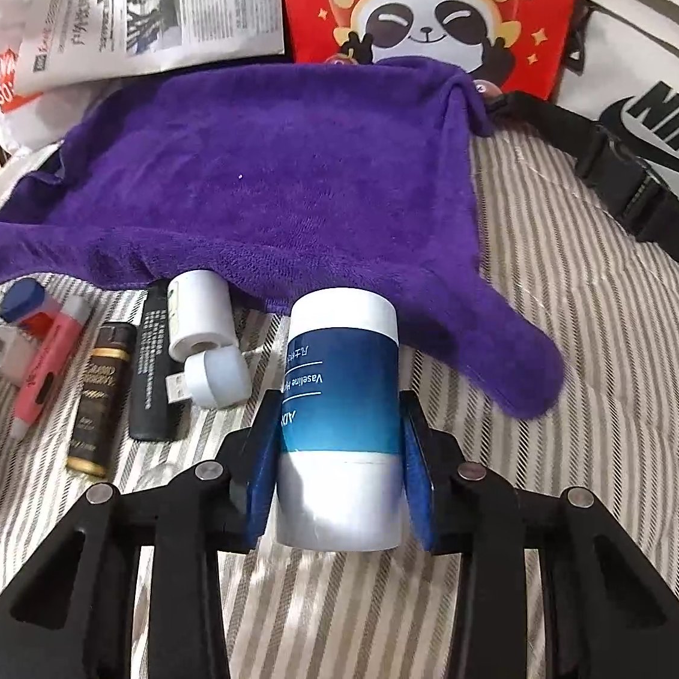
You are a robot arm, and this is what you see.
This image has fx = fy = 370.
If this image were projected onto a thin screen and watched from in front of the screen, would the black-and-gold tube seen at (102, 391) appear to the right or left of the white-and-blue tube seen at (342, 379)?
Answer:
Left
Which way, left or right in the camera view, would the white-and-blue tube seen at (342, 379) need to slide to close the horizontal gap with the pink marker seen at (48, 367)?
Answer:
Left
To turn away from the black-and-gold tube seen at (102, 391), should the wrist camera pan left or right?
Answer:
Right
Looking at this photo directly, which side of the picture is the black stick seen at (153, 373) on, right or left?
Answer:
Left
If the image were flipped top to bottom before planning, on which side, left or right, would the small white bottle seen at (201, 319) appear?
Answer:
Left
